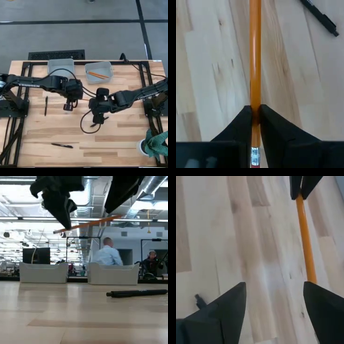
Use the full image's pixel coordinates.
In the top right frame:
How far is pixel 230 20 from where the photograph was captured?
26.8 centimetres

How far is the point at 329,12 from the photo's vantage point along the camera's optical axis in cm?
26.6

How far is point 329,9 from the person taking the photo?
0.873 ft

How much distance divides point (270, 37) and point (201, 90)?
6.04 inches

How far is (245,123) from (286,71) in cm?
19.8

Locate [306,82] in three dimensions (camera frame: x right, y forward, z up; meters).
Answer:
(0.075, 0.261, 0.003)

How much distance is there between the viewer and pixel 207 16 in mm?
269

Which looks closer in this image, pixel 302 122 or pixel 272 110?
pixel 272 110

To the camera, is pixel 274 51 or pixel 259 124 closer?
pixel 259 124

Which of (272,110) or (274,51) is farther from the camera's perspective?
(274,51)

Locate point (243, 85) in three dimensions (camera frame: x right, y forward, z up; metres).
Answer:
(-0.029, 0.262, -0.003)

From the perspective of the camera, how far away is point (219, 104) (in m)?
0.261

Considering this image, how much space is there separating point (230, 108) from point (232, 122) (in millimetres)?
189

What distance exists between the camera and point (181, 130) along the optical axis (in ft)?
0.851

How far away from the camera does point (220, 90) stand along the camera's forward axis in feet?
0.860

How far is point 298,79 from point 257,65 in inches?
6.78

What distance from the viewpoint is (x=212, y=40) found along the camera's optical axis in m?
0.267

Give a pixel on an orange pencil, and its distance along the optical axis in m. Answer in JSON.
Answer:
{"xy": [254, 55], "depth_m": 0.100}
